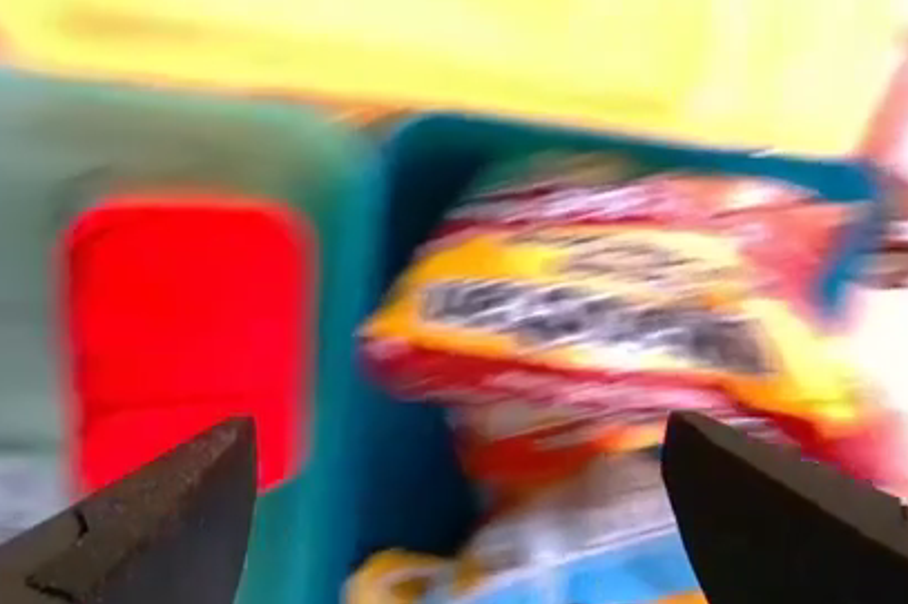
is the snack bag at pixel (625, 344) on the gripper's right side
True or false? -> true
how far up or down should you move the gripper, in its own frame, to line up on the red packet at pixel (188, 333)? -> 0.3 cm up
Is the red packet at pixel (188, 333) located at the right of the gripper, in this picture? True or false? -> false
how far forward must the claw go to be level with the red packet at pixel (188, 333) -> 3.7 cm
